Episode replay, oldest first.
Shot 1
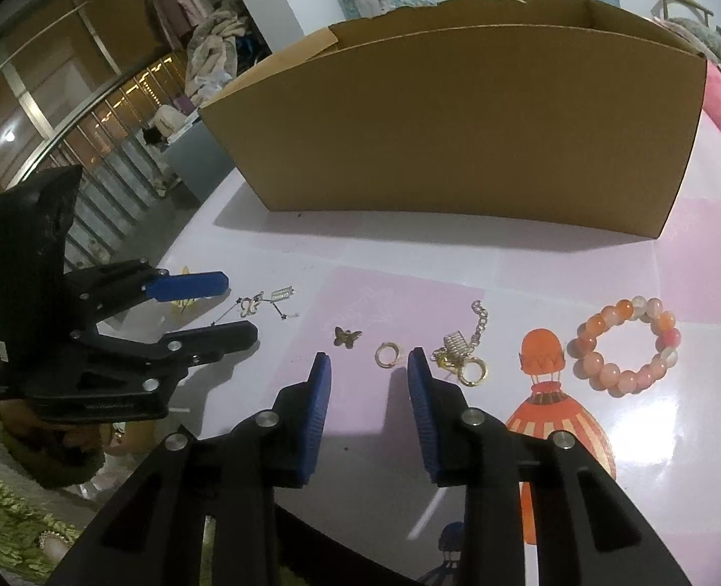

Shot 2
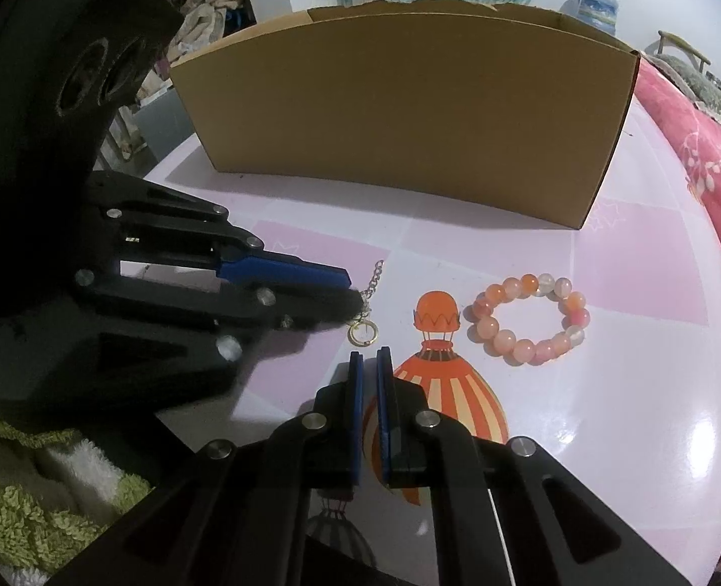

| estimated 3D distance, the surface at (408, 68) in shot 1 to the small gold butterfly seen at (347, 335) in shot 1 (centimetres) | 12.8 |
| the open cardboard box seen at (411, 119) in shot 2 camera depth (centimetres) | 13.3 |
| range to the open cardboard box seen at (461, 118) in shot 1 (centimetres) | 11.3 |
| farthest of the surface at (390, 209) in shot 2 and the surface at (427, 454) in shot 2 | surface at (390, 209) in shot 2 |
